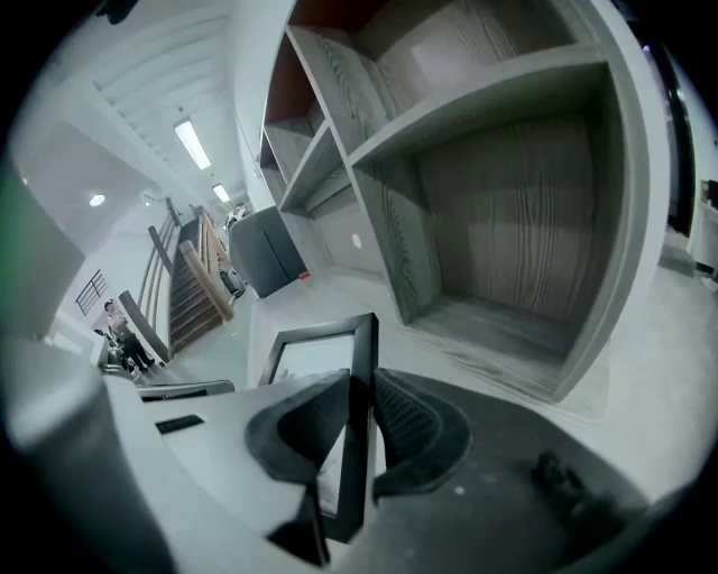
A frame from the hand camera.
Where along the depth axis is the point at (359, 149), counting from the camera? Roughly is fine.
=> 16 cm
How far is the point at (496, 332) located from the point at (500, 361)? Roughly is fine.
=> 5 cm
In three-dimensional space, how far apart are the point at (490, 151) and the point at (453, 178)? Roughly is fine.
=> 7 cm
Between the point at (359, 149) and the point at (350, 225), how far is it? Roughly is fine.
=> 38 cm
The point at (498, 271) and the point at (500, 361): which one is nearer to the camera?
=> the point at (500, 361)
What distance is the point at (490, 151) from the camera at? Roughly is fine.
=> 15 cm
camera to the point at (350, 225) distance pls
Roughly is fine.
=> 53 cm
